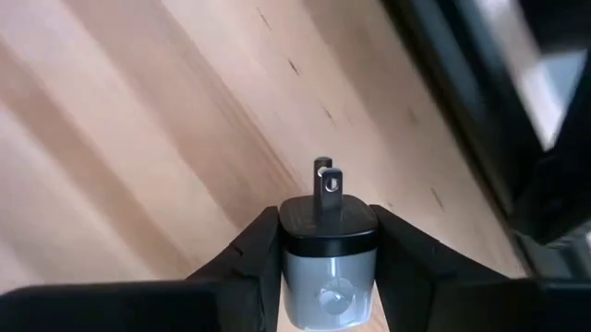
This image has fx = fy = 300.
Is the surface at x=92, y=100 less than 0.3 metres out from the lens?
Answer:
Yes
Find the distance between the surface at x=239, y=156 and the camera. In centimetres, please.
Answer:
11.2 centimetres
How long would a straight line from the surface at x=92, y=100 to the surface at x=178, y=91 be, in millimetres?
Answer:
30 millimetres
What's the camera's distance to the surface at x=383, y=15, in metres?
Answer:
0.102 metres
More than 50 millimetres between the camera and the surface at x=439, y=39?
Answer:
Yes
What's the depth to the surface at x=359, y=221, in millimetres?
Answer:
87 millimetres
